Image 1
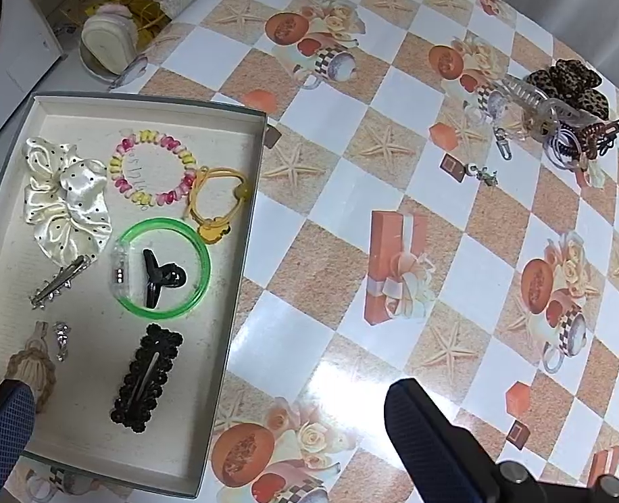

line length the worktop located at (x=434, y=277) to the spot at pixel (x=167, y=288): 218 mm.
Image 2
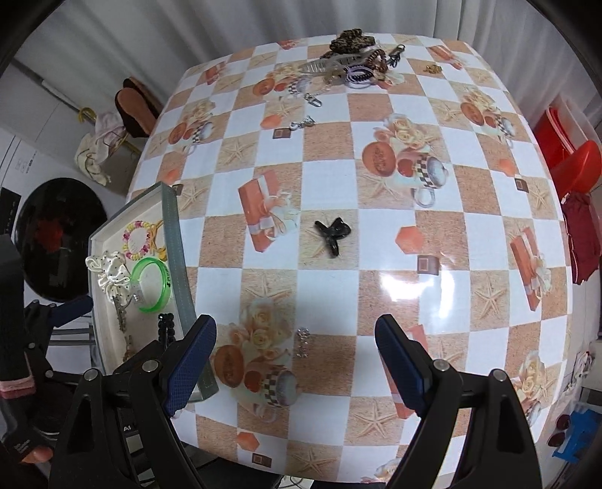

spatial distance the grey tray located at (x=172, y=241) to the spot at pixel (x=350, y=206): 221 mm.
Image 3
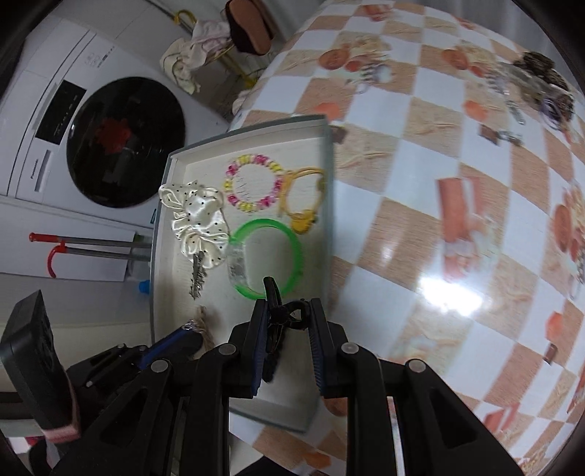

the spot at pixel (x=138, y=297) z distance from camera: 764 mm.
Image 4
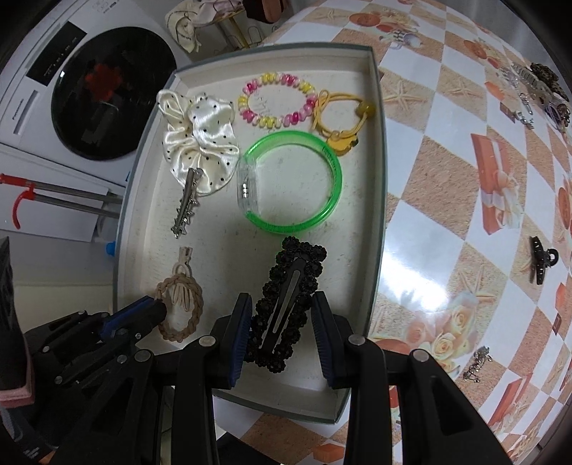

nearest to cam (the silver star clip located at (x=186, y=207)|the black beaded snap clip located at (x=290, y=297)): The black beaded snap clip.
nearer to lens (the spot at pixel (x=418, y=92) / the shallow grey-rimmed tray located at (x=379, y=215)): The shallow grey-rimmed tray located at (x=379, y=215).
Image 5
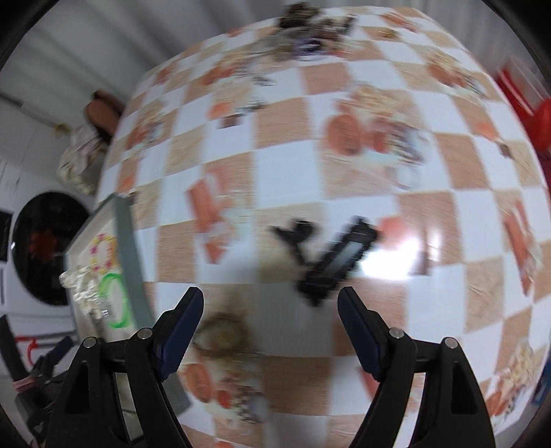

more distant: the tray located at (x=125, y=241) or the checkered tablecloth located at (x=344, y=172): The tray.
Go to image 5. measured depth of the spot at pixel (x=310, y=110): 199 mm.
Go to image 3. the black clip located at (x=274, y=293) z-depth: 131 mm.
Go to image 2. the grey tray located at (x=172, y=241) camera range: 266 mm.
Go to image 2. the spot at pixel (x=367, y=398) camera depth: 200 mm.
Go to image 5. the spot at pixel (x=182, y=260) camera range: 213 mm.
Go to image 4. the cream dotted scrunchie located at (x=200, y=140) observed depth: 146 mm.
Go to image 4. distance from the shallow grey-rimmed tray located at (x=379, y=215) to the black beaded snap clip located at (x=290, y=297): 69 mm.
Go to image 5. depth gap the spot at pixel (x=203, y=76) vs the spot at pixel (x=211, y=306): 83 mm.
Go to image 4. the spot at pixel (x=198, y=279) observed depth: 172 mm.
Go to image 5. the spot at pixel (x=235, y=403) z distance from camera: 167 mm.
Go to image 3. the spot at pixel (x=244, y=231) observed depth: 220 mm.
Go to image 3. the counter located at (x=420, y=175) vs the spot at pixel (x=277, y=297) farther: The counter located at (x=420, y=175).
